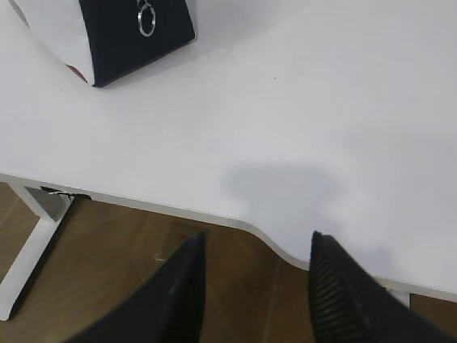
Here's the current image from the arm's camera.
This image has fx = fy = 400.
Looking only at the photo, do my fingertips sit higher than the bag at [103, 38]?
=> No.
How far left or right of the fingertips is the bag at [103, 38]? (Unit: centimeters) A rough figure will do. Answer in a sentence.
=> Centering the tool tip on the bag at [103, 38] calls for a sideways translation of 14 centimeters to the left.
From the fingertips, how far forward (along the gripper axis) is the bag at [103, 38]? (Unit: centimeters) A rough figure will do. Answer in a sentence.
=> The remaining forward travel before the fingers are even with the bag at [103, 38] is 31 centimeters.
